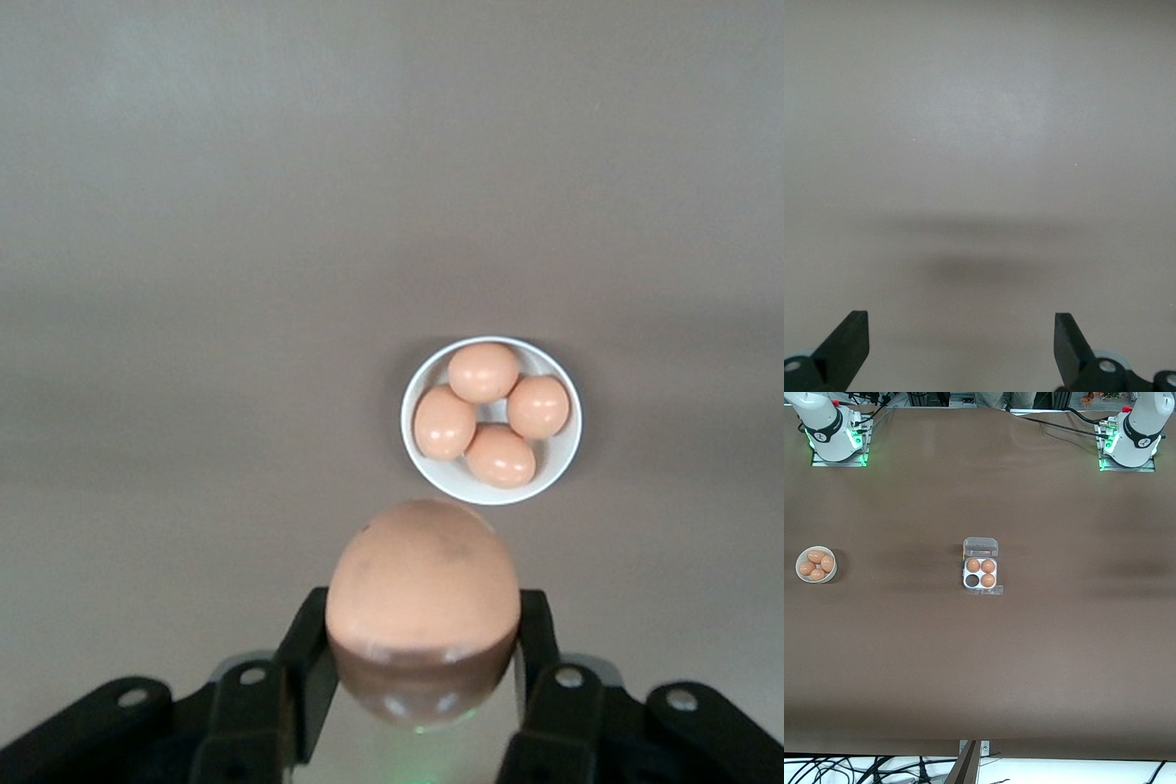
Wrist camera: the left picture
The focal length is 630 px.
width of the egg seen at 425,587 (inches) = 1.7
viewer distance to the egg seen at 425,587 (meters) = 0.137
